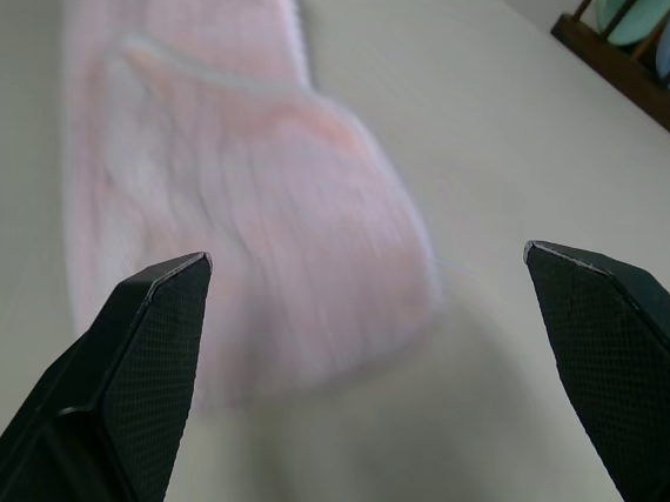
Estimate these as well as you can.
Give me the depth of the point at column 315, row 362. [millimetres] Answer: approx. 158 mm
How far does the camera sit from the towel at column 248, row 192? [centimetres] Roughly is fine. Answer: approx. 19 cm
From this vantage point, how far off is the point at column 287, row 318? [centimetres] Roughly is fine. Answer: approx. 16 cm
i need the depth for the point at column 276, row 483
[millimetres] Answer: approx. 132 mm
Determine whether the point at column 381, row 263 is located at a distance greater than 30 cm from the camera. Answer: no
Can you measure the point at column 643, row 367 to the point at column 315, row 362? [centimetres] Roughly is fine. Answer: approx. 11 cm
